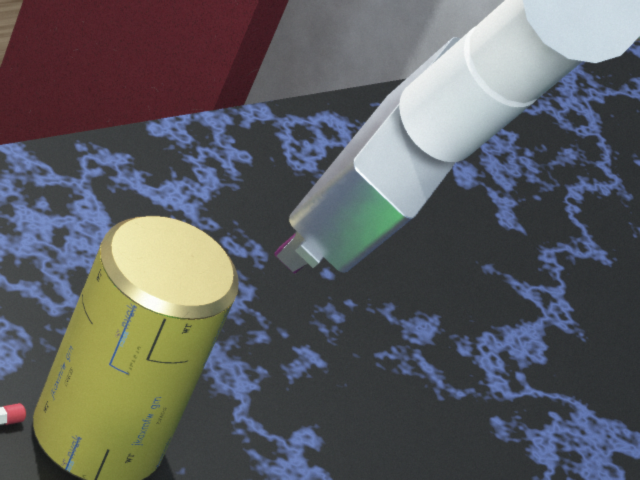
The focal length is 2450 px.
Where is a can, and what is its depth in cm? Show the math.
Location: (134, 349)
Endpoints: (69, 323), (198, 378)
Size in the image = √((198 - 69)² + (378 - 323)²) = 140 px
Physical size ≈ 6.5 cm
Depth = focal length × physical size / size in the image = 2450 × 6.5 / 140 = 113.8 cm
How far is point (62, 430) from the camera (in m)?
1.15
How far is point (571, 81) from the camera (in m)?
1.57
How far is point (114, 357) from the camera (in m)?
1.11
